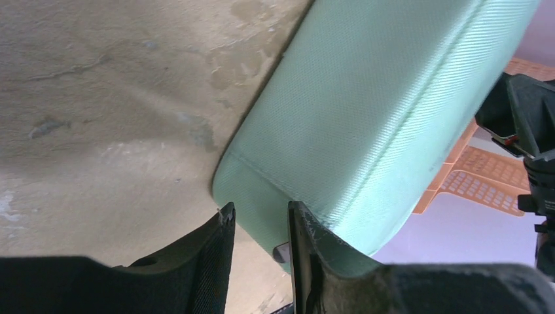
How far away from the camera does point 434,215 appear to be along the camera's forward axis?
2.746ft

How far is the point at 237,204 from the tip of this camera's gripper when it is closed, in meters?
0.042

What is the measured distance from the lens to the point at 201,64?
144mm

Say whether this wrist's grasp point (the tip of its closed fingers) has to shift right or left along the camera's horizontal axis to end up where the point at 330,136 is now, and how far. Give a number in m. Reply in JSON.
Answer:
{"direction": "right", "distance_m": 0.036}

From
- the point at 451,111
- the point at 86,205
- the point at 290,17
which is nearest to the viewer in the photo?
the point at 86,205

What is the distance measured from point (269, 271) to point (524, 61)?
692 mm

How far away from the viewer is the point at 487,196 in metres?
0.746

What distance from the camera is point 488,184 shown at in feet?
2.463

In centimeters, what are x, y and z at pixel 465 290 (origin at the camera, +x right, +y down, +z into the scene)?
(2.2, 1.5, 3.3)

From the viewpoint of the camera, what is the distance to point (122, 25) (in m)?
0.109

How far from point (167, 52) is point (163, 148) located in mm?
51

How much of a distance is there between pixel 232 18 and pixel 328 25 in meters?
0.058

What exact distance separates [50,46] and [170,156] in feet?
0.246

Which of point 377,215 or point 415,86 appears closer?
point 415,86

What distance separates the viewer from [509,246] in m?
0.739

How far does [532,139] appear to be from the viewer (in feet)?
0.866

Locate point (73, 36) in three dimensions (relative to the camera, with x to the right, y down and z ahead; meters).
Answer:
(-0.075, -0.044, 0.100)

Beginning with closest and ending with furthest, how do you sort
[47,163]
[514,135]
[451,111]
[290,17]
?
[47,163], [290,17], [451,111], [514,135]

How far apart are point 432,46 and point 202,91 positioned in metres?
0.123

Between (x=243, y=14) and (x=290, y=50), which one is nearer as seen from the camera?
(x=243, y=14)

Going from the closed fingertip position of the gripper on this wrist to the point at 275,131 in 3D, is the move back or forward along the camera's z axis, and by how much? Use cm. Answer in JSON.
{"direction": "forward", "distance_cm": 2.6}

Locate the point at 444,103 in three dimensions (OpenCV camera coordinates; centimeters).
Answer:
(10.0, -3.5, 17.2)

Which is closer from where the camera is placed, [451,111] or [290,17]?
[290,17]

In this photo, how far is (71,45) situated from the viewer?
10.1 cm

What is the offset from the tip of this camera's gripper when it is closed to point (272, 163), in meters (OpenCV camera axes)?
(0.002, -0.022, 0.025)

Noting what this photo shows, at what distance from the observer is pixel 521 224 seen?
73.6cm

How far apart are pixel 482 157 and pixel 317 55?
78.7 cm
